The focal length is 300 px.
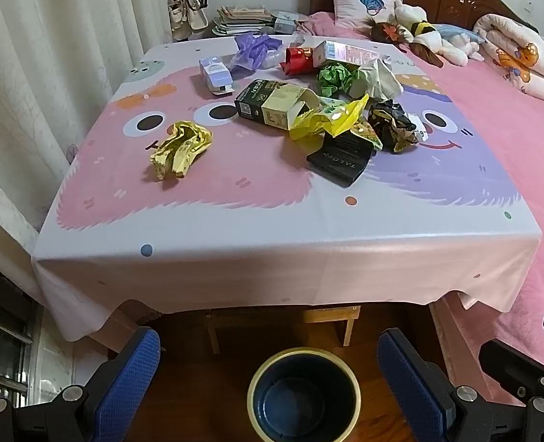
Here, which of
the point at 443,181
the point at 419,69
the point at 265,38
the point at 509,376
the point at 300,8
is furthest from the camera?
the point at 300,8

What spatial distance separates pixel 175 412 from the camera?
0.66 metres

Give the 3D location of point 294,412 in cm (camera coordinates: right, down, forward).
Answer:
(6.0, 48.1, 64.4)

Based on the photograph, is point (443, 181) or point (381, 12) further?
point (381, 12)

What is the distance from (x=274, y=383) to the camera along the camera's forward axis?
681 mm

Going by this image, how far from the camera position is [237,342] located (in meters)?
0.80

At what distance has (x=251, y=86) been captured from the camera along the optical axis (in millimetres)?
376

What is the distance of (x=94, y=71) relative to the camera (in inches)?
19.68

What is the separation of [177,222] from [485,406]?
266 millimetres

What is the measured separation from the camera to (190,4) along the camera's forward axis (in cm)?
102.9

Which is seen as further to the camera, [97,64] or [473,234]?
[97,64]

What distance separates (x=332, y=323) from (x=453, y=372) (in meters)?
0.42

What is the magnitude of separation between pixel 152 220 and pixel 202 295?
3.85 inches

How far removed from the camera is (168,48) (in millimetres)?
620

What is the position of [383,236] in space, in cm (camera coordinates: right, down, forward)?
(10.2, 1.3, 26.2)

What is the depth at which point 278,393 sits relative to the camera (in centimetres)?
67.1

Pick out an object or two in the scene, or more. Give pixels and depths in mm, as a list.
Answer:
- trash [323,115]: 282 mm
- tabletop [255,231]: 262 mm
- bin [304,399]: 665 mm

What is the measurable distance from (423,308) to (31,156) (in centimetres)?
83.8
